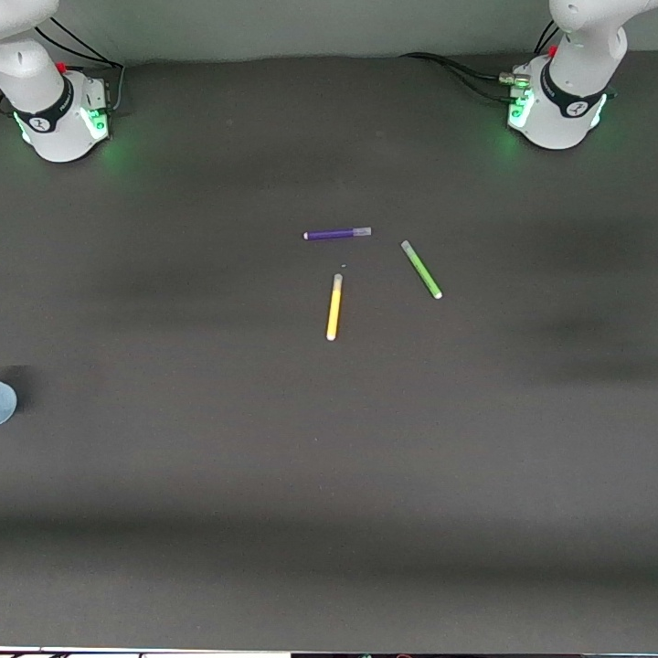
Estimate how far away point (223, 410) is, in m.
1.067
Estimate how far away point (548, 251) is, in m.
1.147
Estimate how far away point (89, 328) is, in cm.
113.0
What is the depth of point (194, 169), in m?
1.246
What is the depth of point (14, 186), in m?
1.251
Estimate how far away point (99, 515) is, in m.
1.008
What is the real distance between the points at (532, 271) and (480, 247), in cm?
10.7
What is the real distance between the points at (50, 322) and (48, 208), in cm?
25.4
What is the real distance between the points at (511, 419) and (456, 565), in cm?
26.2
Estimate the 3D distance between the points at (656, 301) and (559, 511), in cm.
43.9
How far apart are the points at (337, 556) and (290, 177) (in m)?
0.726
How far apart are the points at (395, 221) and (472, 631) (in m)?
0.734
